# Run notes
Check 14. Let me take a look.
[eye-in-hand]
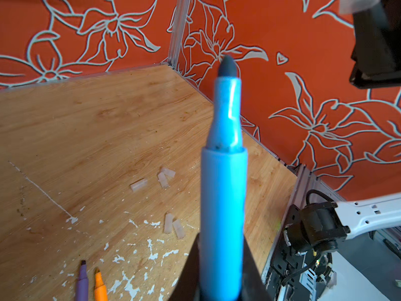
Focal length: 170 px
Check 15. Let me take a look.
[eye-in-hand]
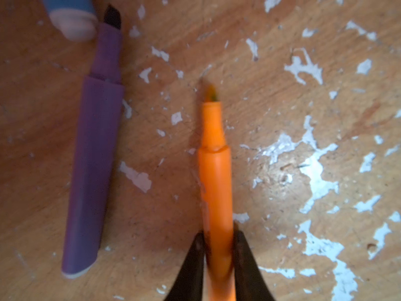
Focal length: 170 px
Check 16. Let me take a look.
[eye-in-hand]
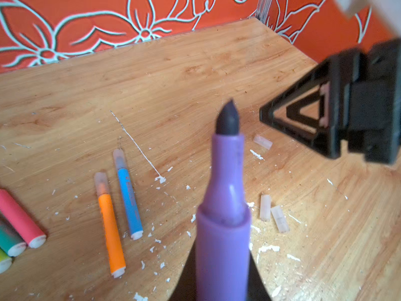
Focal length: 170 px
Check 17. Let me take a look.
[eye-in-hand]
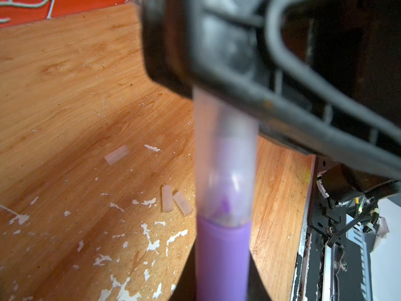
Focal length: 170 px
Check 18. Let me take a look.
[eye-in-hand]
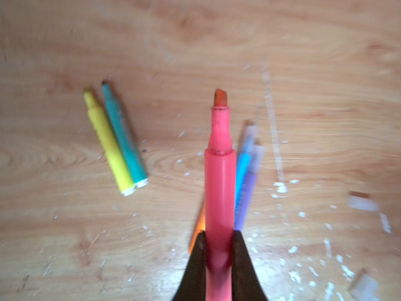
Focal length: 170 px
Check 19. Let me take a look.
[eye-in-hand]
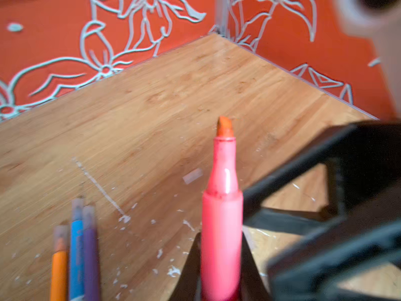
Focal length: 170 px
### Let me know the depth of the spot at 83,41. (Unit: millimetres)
444

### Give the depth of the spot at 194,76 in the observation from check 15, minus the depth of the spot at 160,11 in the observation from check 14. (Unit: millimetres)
-553

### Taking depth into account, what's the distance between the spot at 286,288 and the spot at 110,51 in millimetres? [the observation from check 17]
565

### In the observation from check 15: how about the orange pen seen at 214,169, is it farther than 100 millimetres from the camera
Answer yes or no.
No.

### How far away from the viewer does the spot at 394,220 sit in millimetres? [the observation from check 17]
331

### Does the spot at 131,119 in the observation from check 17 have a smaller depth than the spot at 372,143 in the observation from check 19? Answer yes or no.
No.

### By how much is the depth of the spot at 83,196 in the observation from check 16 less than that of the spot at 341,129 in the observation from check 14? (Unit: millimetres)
249

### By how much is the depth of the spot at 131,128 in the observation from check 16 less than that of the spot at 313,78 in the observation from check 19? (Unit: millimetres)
185

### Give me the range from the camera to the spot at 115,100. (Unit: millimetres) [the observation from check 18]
205

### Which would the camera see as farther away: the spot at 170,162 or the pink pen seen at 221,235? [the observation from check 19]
spot at 170,162

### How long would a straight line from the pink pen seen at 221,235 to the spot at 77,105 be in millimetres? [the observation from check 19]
501

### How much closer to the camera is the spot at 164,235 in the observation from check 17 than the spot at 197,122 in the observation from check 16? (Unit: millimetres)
99

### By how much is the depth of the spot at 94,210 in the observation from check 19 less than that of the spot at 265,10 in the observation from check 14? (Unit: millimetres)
213

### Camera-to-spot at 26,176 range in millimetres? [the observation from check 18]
204

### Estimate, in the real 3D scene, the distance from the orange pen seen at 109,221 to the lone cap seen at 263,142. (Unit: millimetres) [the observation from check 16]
270

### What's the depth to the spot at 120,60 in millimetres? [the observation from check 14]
641

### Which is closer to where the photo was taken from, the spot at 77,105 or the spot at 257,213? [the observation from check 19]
spot at 257,213

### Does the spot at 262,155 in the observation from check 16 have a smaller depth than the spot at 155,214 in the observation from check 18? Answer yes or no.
No.

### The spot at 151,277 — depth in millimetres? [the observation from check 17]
219

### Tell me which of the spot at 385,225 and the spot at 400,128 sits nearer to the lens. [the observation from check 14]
spot at 385,225

